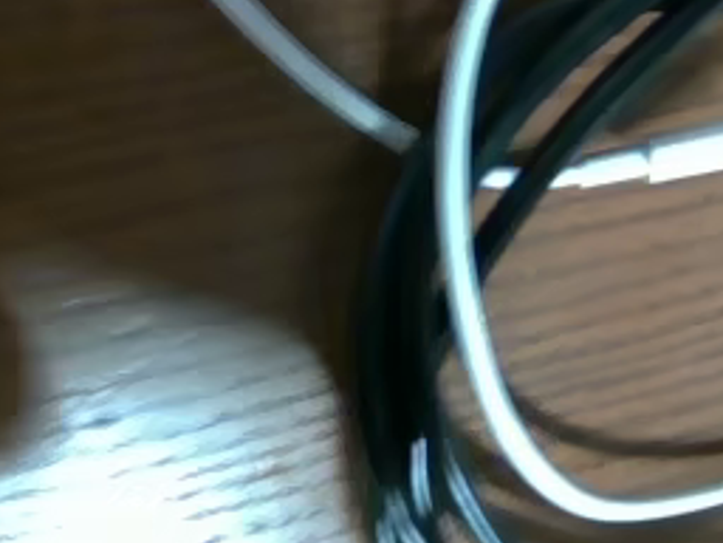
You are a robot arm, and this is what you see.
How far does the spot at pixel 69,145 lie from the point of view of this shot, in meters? 0.102 m.
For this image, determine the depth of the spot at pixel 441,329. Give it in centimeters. 12.4 cm.
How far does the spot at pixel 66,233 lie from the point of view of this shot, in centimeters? 10.4 cm.
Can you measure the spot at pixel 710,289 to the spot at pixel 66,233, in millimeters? 95 mm.
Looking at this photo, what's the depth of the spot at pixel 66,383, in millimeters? 109 mm.
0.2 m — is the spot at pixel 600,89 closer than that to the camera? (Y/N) Y.
